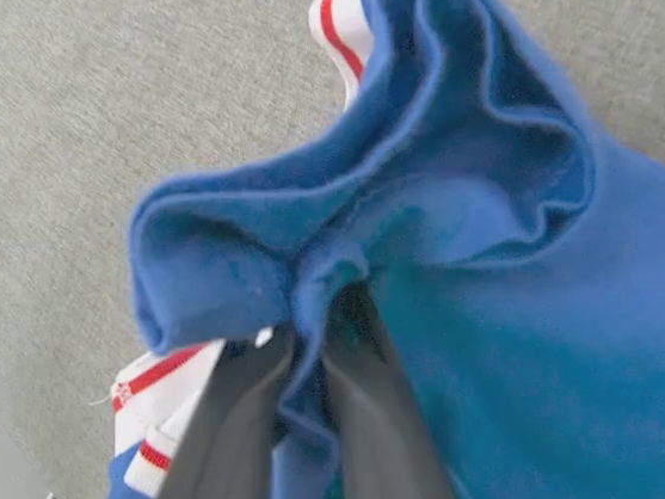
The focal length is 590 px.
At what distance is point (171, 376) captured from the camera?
16.5 centimetres

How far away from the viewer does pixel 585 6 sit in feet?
0.499

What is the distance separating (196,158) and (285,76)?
4.0 centimetres

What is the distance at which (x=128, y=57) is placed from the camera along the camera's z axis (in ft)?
0.747

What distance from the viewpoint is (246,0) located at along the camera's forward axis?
0.671 ft

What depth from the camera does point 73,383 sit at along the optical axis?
0.208m

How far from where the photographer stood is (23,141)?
0.799 ft

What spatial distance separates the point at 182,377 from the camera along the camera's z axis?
163 mm

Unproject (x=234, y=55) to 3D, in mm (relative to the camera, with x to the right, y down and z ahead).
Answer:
(-33, -66, 198)

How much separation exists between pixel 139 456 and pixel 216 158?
0.303ft

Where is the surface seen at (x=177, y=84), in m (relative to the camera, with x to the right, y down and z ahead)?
(-0.056, -0.060, 0.209)

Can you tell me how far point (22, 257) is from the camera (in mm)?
234

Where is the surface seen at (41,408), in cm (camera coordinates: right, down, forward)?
(-10.9, 6.0, 21.7)

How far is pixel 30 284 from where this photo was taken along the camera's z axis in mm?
229
